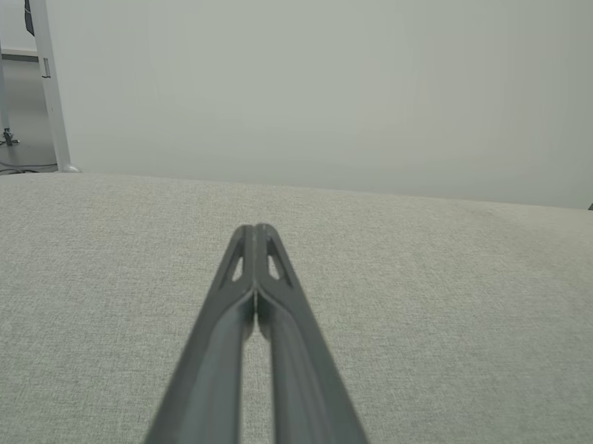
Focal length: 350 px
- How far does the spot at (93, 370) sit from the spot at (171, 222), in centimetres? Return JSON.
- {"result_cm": 16.4}
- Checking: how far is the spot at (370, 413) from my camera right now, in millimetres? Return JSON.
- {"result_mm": 218}
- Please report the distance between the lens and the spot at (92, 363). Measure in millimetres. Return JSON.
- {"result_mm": 199}
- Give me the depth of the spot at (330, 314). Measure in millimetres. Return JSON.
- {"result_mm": 274}
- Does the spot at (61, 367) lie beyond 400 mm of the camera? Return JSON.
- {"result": false}
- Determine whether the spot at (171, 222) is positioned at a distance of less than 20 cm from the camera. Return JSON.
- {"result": false}
